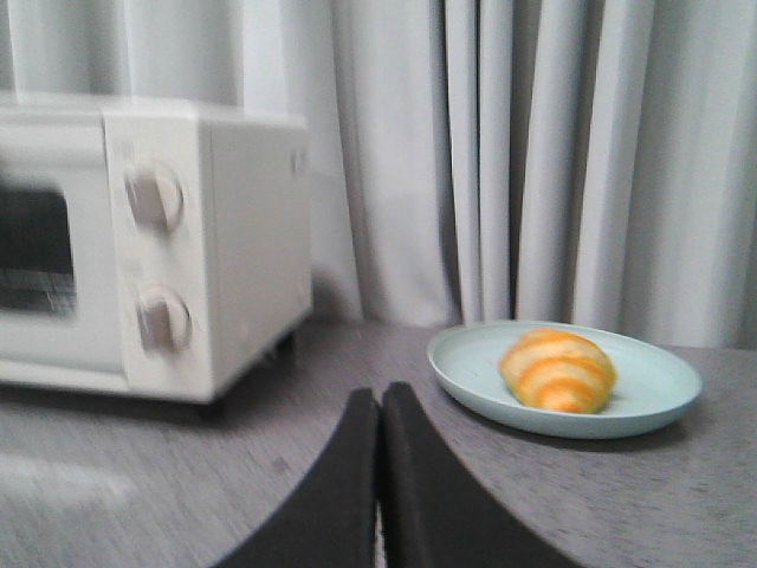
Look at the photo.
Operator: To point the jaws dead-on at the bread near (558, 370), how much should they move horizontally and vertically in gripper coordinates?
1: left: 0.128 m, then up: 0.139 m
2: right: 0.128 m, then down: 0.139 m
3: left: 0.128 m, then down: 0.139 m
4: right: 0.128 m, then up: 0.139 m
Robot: 2
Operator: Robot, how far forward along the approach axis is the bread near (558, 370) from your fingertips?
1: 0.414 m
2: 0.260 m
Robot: 2
